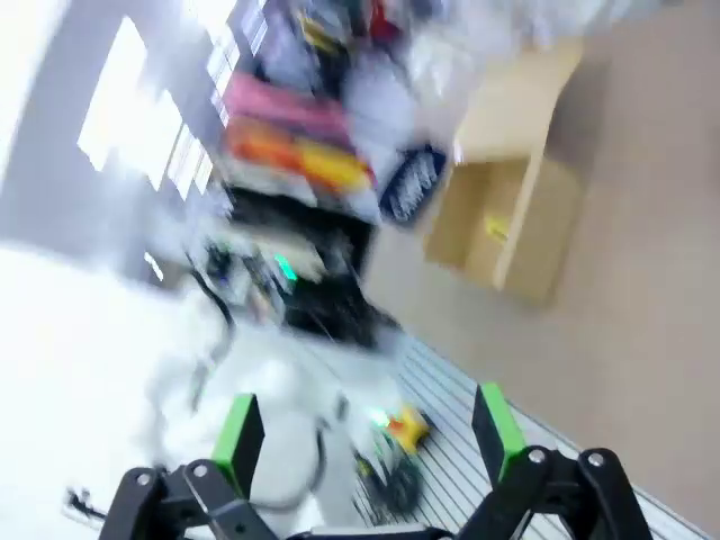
The spot at pixel 95,478 and the box near 529,241: which is further from the camera? Answer in JSON.
Answer:
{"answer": "spot at pixel 95,478"}
Is the spot at pixel 537,227 at less than 86 cm from the camera? Answer in JSON.
Answer:
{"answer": true}
Checking: how far is the spot at pixel 451,503 from my camera right now (cm)? Answer in JSON.
Answer:
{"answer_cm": 74.1}
If I'm looking through this camera, how far away is the spot at pixel 360,399 (cm)? Answer in JSON.
Answer:
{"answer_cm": 103.2}
Which is at a greater distance from the camera, the spot at pixel 420,411 or the spot at pixel 56,196? Answer in JSON.
Answer:
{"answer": "spot at pixel 56,196"}
What's the camera's distance to the spot at pixel 252,354 (cm)? Answer in JSON.
Answer:
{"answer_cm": 195.0}
Please determine how far apart the box near 529,241 and the spot at pixel 56,196 are. (in cm) Answer in JSON.
Answer:
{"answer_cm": 294.3}
